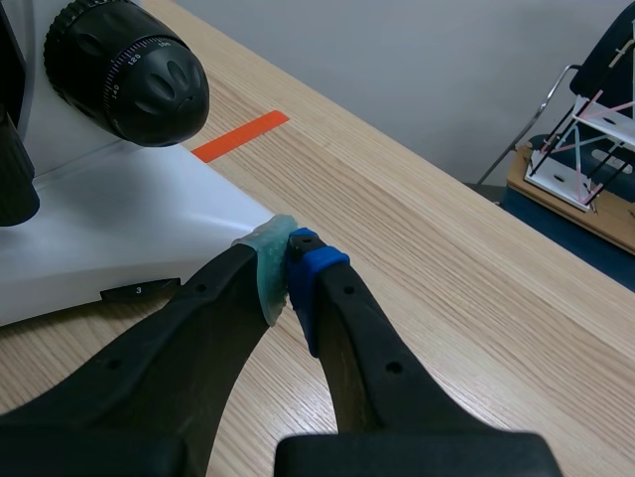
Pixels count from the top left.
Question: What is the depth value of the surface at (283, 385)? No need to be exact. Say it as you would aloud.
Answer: Twenty-two centimetres

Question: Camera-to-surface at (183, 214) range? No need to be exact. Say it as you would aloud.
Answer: Twenty-two centimetres

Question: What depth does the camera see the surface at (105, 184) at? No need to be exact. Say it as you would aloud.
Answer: Twenty-one centimetres

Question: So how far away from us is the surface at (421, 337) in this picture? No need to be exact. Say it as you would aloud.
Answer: Twenty-six centimetres

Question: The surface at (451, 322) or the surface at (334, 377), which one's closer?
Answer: The surface at (334, 377)

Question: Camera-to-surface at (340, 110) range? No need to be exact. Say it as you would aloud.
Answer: Forty-two centimetres

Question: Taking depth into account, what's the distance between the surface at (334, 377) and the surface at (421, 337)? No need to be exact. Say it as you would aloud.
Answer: Nineteen centimetres

